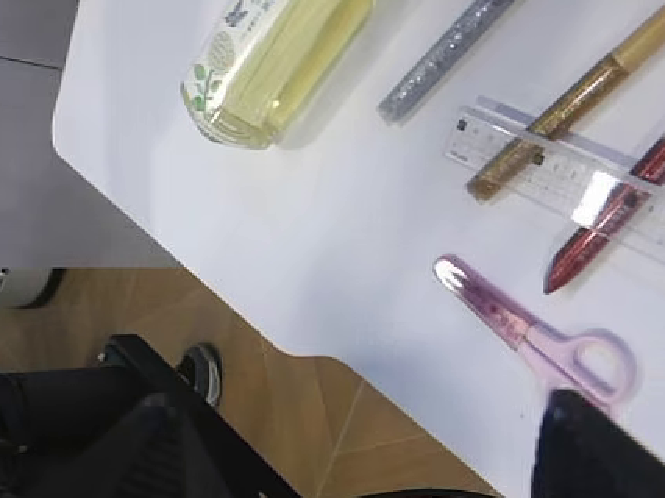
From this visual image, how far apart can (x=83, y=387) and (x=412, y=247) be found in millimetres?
268

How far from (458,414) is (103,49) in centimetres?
48.7

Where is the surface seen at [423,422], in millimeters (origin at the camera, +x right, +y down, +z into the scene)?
(52, 99, 436)

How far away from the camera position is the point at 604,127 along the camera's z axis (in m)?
0.360

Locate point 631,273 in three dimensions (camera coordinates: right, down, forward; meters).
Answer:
(0.137, 0.011, 0.348)

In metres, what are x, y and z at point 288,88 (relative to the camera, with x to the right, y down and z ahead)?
(-0.028, -0.102, 0.489)

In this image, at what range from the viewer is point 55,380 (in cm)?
54.4

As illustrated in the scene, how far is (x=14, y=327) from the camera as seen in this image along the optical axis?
2.699 m

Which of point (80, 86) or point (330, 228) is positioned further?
point (80, 86)

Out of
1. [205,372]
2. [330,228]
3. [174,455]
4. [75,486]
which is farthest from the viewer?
[205,372]

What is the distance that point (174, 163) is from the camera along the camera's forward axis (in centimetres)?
62.6

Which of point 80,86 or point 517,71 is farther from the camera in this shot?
point 80,86

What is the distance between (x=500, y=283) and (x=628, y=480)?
0.316 metres

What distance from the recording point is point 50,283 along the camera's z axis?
2.521m

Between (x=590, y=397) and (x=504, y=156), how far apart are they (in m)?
0.124

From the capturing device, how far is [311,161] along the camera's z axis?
0.507m

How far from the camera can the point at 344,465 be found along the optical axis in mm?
1494

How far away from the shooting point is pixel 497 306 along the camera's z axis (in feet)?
1.294

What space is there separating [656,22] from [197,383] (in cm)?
163.3

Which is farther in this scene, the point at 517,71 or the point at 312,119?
the point at 312,119

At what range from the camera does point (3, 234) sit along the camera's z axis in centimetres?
126.3

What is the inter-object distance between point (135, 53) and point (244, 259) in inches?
9.27

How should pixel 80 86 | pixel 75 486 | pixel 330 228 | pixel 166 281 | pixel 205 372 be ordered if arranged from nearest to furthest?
1. pixel 75 486
2. pixel 330 228
3. pixel 80 86
4. pixel 205 372
5. pixel 166 281
